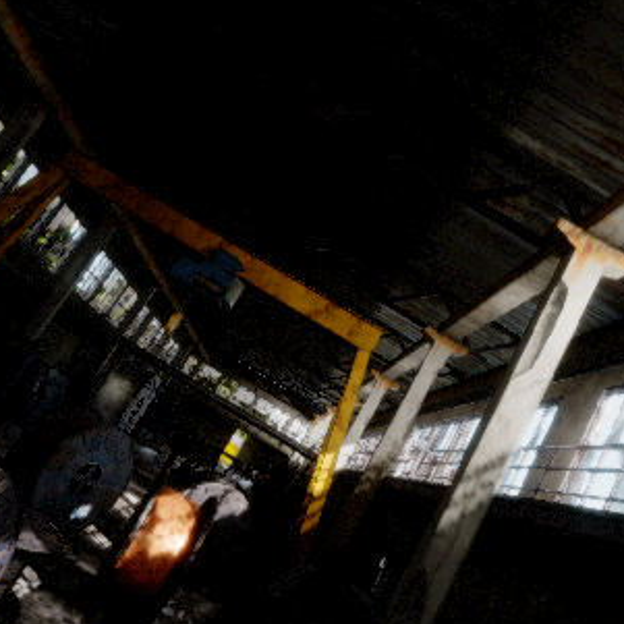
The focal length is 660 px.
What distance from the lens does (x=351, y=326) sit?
16843 mm

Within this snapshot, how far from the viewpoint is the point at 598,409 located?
44.2 ft

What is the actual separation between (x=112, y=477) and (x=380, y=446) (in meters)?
6.59

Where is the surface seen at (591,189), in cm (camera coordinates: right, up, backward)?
(487, 214, -1120)

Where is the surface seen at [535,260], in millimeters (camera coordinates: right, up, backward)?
(3832, 901, -11095)

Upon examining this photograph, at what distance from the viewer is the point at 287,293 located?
1691 centimetres

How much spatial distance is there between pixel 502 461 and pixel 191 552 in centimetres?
431

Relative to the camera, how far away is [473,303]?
47.9 ft

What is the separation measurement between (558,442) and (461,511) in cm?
702

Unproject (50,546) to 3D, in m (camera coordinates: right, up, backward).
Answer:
(-2.96, -2.65, -7.82)

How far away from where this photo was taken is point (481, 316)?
46.8 feet

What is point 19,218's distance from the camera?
17224mm

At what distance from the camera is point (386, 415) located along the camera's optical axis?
42168 mm

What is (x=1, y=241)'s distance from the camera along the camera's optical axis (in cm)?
1722

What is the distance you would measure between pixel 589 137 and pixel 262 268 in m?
9.03

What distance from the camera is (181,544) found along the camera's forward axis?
9297 mm
